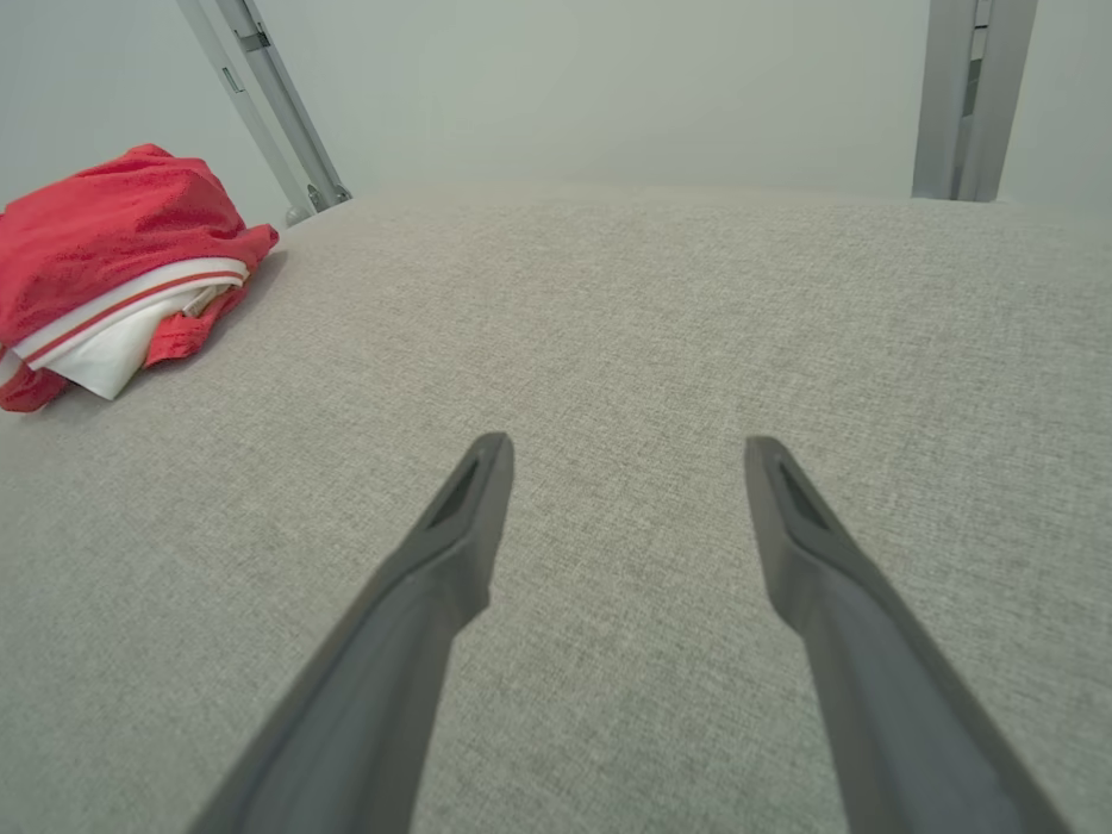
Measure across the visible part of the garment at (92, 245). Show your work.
Real size ≈ 11.9 cm
Endpoints: (68, 178), (136, 368)
Size in the image = √((136 − 68)² + (368 − 178)²) = 202 px
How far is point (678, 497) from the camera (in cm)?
18.5
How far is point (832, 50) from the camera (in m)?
0.541
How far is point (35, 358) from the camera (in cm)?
30.2
